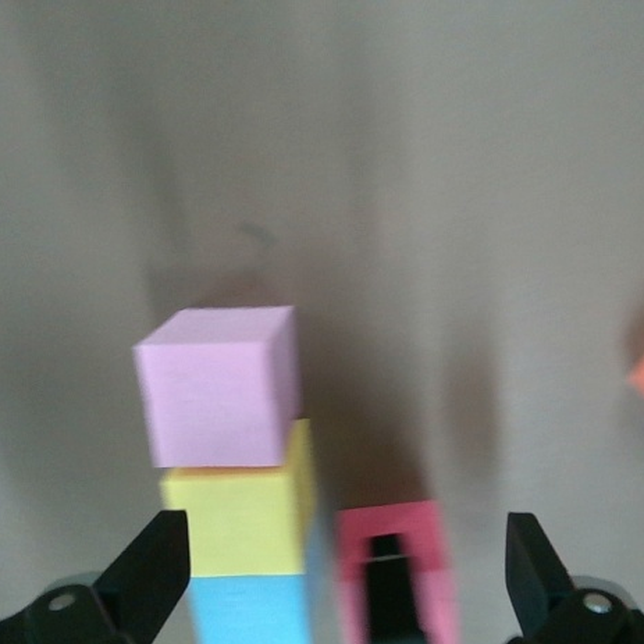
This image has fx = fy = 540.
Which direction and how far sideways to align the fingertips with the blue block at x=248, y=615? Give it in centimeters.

6.0 cm to the left

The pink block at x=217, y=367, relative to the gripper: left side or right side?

left

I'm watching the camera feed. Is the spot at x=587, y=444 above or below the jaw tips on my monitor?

above

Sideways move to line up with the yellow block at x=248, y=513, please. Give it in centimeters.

5.5 cm to the left

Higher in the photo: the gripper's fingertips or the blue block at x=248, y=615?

the gripper's fingertips

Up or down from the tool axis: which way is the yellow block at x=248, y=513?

down

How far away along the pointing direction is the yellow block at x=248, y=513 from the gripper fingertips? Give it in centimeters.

about 9.5 cm

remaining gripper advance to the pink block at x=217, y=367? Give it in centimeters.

about 7.5 cm

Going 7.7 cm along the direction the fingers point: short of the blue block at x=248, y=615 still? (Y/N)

Y

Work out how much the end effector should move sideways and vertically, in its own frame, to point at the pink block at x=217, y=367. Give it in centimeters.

6.1 cm to the left, 4.3 cm up

